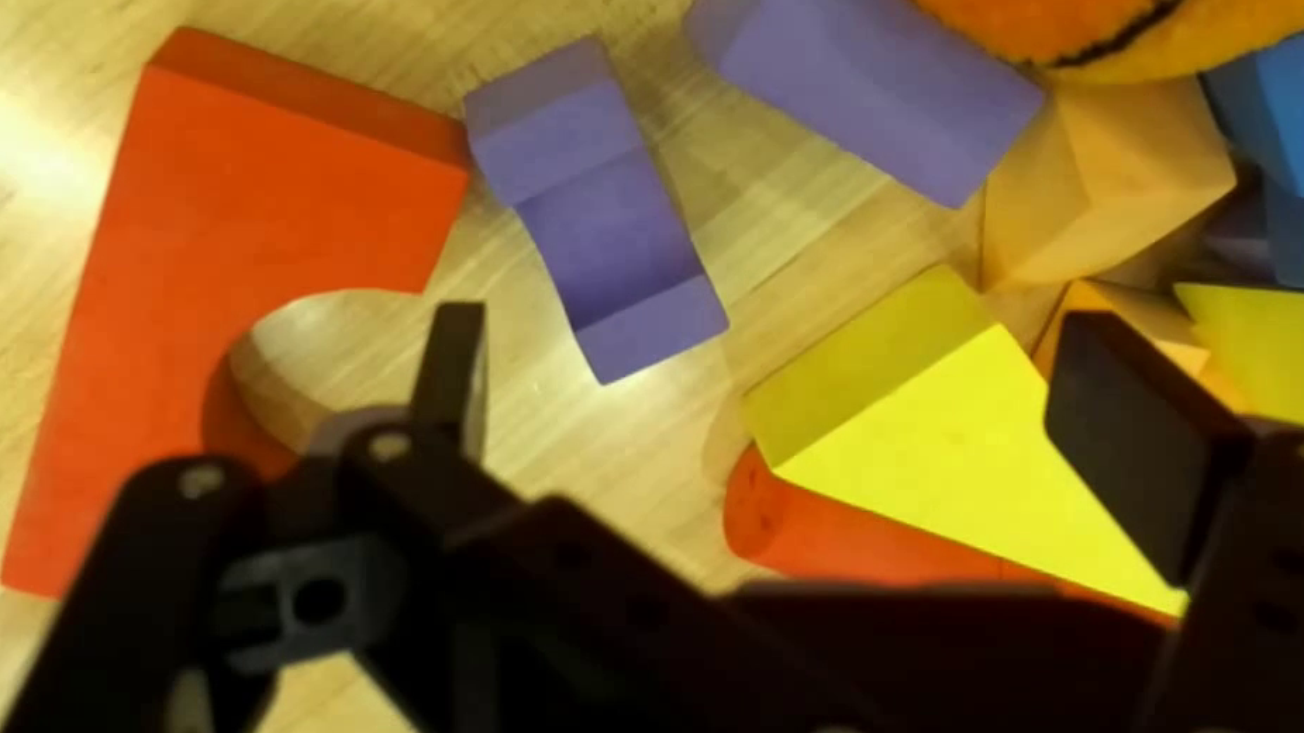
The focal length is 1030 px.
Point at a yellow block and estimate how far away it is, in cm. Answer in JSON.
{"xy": [947, 442], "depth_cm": 28.7}
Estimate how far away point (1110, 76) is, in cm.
20.9
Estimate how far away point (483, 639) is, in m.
0.09
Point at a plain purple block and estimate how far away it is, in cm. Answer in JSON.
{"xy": [855, 55], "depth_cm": 23.3}
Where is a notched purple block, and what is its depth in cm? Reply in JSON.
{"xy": [609, 232], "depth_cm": 26.3}
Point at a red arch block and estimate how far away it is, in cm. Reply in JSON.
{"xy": [172, 246], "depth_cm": 23.6}
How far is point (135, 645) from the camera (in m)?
0.08
